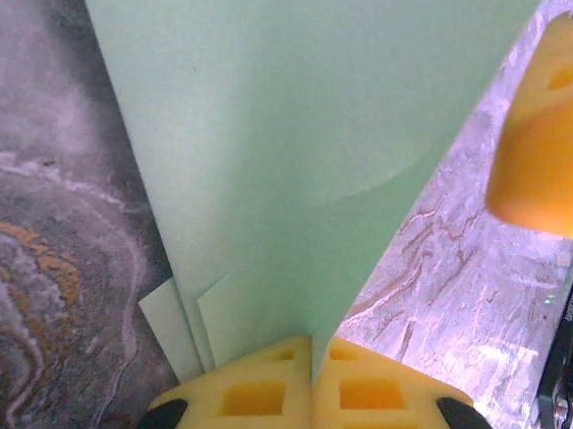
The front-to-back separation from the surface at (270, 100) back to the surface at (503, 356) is 15 cm.
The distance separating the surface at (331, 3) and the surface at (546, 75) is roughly 4 cm.
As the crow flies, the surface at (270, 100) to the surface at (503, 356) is 22 cm.
